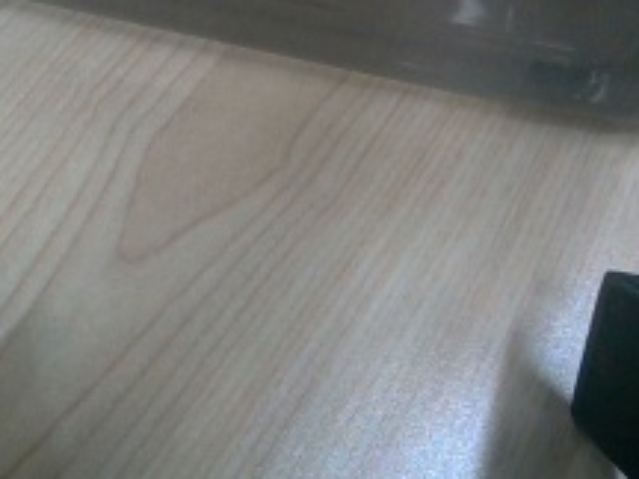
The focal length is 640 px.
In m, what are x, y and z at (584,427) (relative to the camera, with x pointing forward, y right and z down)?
(0.099, 0.038, 0.027)

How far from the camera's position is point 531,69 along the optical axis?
13.3 centimetres

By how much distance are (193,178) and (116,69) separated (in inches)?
1.16

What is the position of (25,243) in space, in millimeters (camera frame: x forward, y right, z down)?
(101, -49, 1)

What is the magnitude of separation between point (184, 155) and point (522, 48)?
0.230 feet

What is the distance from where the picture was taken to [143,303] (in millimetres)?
99

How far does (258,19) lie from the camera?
0.427ft

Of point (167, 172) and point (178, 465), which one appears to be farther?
point (167, 172)

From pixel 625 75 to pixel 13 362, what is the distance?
122 millimetres

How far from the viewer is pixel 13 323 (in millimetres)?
94

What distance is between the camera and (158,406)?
92 mm

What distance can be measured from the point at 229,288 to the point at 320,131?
3.5 centimetres

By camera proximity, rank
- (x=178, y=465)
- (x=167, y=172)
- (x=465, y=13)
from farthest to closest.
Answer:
(x=465, y=13)
(x=167, y=172)
(x=178, y=465)

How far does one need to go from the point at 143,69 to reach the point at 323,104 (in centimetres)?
3.5

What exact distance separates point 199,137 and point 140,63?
2.1 cm

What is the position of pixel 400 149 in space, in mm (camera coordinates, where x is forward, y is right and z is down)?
(120, 14, -16)

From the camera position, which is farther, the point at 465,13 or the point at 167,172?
the point at 465,13

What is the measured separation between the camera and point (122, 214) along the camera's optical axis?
0.11 m

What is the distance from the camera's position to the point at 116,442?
89mm

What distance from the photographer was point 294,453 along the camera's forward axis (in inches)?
3.63

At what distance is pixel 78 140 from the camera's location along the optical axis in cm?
11.2

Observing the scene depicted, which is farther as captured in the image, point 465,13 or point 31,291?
point 465,13

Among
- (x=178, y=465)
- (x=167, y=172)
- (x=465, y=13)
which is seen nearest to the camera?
(x=178, y=465)
